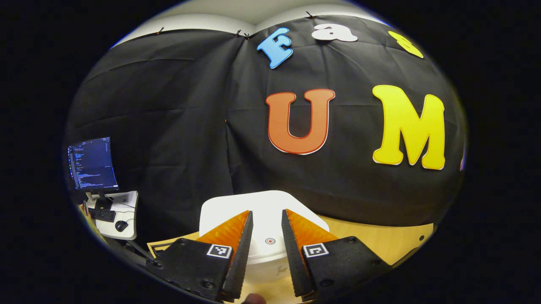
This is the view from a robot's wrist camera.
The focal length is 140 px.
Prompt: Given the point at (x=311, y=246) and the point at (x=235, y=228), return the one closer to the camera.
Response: The point at (x=311, y=246).

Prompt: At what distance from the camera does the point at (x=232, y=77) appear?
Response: 0.634 m.

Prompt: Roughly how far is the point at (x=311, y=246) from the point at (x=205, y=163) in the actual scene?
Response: 0.608 m.

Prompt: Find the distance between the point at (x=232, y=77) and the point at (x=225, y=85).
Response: 0.074 m.

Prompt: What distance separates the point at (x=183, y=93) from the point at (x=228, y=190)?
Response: 0.624 m.

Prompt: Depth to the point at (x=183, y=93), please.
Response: 0.551 m.

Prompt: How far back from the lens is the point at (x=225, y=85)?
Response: 0.622 m.

